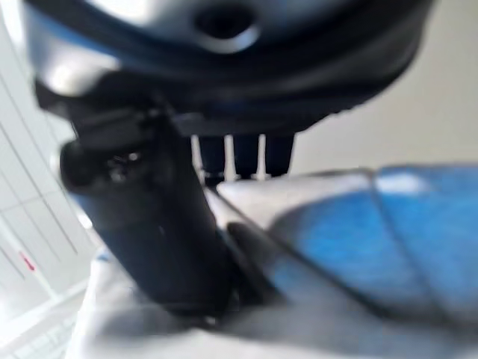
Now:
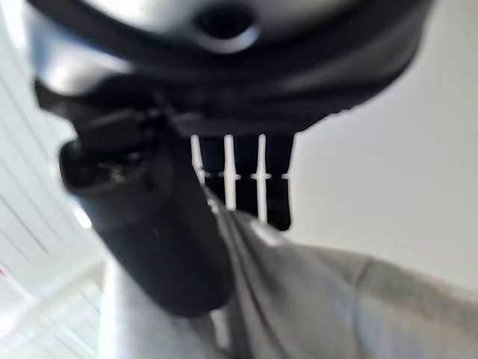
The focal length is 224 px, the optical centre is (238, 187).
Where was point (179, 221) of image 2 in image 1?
on the gripper
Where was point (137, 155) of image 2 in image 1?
on the gripper
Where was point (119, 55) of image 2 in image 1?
on the gripper
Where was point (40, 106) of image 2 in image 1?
on the gripper
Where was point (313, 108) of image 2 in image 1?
on the gripper
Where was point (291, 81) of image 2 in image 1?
on the gripper
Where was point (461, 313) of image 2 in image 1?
out of view
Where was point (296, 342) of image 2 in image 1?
out of view
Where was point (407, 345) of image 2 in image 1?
out of view
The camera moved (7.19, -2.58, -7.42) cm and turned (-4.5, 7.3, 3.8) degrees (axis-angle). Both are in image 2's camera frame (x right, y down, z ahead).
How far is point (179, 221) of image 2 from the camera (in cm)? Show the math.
In image 1: it moves with the camera, so can't triangulate
Depth ≈ 6.2 cm
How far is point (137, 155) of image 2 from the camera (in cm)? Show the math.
In image 1: it moves with the camera, so can't triangulate
Depth ≈ 5.5 cm
